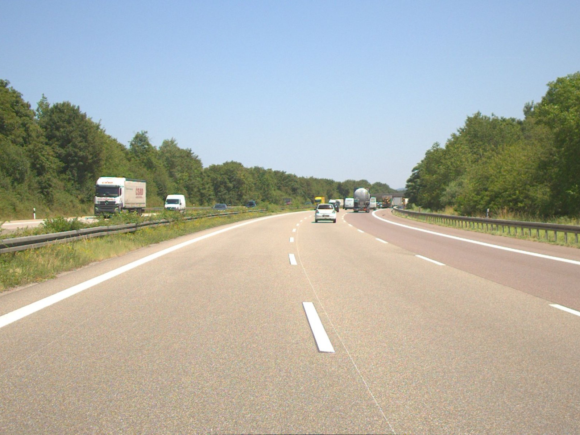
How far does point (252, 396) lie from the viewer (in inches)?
393

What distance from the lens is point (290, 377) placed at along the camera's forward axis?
36.2 feet

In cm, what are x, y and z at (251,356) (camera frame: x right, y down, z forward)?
(-39, 139, 1251)

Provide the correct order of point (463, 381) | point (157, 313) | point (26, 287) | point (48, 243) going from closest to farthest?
point (463, 381), point (157, 313), point (26, 287), point (48, 243)

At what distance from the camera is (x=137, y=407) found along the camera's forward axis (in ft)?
30.6

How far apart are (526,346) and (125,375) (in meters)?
4.88

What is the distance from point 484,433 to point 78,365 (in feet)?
15.1

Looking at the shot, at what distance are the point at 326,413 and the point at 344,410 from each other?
186mm

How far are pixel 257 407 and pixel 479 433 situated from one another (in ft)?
5.85

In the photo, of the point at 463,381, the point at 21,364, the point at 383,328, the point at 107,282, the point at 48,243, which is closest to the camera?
the point at 463,381

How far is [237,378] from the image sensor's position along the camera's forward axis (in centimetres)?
1086

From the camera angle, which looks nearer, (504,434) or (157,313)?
(504,434)

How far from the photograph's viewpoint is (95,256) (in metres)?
31.9

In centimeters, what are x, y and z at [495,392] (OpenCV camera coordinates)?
(171, 145, 1032)

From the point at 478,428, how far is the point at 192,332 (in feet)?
21.8

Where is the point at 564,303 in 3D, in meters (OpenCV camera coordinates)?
(4.43, 1.38, 20.00)

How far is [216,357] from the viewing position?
40.6 feet

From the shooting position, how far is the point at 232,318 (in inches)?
657

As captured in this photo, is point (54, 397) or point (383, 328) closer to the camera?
point (54, 397)

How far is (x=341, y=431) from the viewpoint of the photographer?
844 cm

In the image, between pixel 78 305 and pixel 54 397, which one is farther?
pixel 78 305

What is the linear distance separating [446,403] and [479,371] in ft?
6.60

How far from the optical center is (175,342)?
44.8ft
